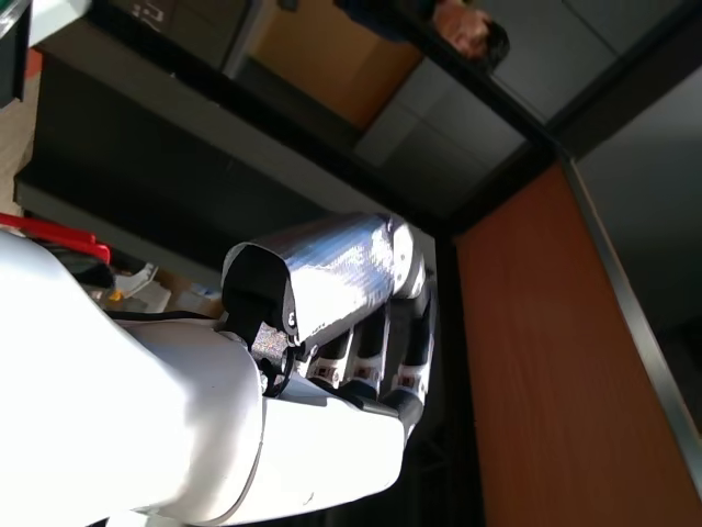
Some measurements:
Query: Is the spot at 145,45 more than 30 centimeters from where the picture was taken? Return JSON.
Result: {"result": true}
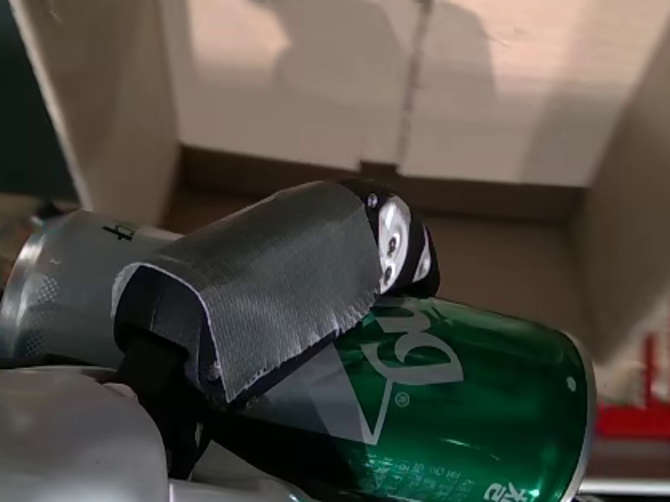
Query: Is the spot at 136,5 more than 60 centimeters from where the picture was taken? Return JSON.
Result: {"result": false}
